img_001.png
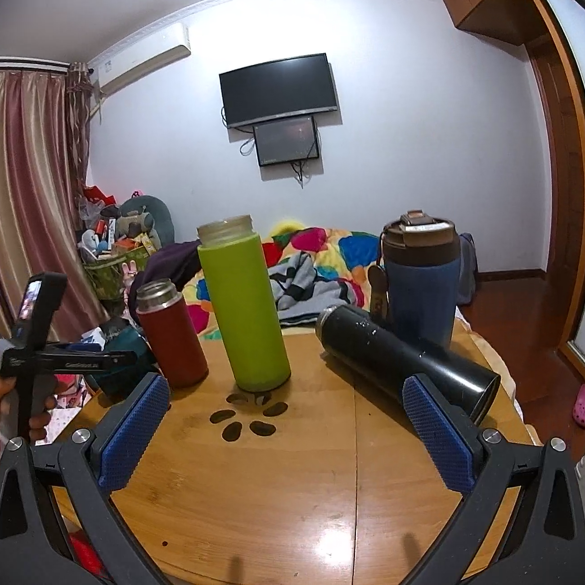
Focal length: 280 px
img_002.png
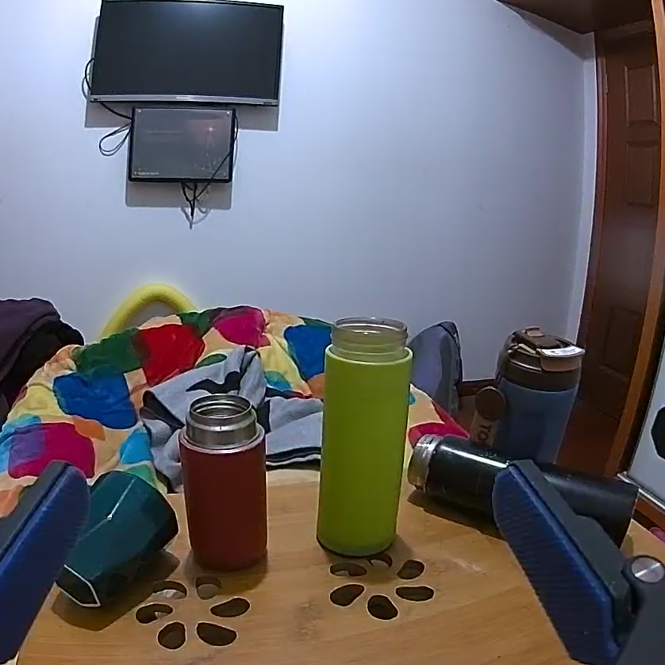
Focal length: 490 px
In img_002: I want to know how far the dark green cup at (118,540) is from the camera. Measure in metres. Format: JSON {"answer_m": 0.290}
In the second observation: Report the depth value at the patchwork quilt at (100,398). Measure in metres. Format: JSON {"answer_m": 0.862}
